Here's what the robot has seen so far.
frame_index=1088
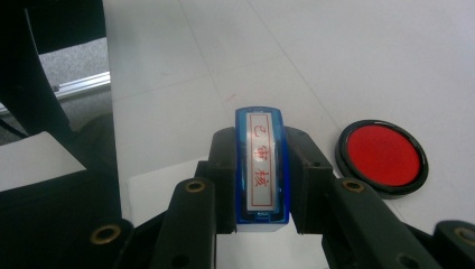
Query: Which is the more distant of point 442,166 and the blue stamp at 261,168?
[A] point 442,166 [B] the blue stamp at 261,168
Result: [A]
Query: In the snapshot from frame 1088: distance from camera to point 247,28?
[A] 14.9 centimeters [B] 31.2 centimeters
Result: [B]
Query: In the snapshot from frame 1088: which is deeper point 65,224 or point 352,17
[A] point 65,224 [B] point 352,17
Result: [B]
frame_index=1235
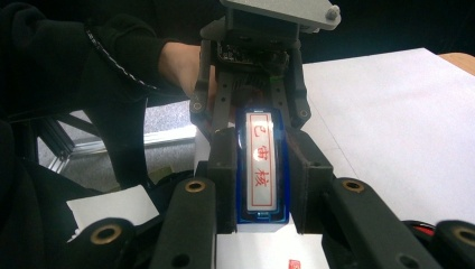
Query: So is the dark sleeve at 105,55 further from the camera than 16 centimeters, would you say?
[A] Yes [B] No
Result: [A]
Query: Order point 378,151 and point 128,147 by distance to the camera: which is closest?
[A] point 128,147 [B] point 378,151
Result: [B]
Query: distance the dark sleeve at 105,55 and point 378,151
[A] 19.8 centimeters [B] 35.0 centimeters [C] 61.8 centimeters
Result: [B]
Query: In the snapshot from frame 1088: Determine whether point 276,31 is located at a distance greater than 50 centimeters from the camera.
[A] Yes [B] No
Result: [B]
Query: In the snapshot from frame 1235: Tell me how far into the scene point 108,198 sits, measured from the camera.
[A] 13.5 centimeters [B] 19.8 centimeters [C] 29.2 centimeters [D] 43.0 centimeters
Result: [C]
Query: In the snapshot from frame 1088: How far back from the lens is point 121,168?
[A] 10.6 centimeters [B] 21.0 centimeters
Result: [B]
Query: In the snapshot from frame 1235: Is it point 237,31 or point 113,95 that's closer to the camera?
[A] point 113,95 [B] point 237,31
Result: [B]
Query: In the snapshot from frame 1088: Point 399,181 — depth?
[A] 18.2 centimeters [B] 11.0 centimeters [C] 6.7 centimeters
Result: [A]
